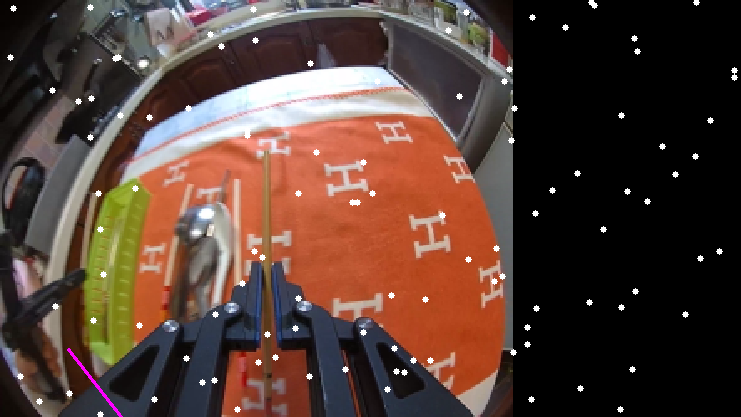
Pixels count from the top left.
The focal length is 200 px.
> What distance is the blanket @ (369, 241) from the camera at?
It's roughly 168 millimetres from the lens.
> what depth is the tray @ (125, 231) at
Somewhere near 238 millimetres.
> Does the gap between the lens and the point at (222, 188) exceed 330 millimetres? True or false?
false
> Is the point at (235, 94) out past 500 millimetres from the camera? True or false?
false
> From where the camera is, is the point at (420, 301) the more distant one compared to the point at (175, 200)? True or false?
false
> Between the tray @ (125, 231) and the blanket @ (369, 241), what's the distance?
Close to 314 millimetres.
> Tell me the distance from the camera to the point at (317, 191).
208 millimetres.
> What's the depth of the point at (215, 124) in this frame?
334 millimetres, roughly.
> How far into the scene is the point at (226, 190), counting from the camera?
Depth: 250 millimetres.
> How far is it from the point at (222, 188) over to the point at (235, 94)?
About 279 millimetres.
